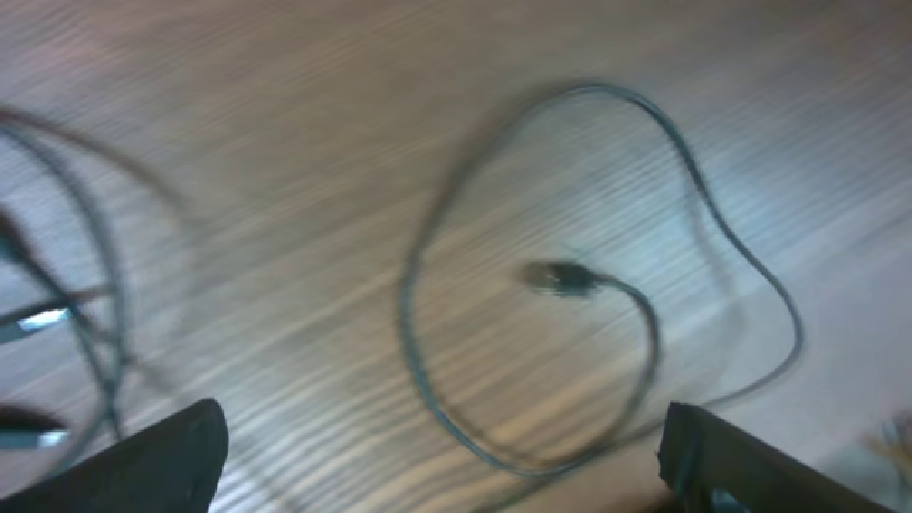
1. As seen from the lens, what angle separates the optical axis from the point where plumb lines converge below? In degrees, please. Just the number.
22
